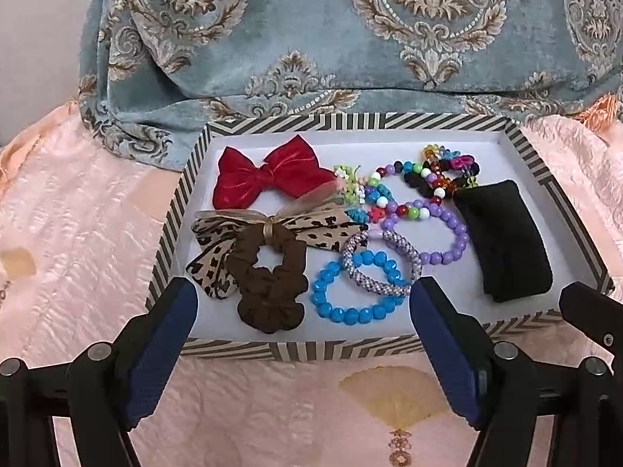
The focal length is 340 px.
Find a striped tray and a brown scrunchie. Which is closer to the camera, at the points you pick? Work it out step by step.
Striped tray: pixel (367, 140), depth ≈ 34.9 cm
Brown scrunchie: pixel (268, 308), depth ≈ 20.6 cm
Depths: 20.6 < 34.9
Answer: brown scrunchie
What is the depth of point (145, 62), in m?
0.376
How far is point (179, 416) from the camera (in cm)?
16.6
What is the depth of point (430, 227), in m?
0.270
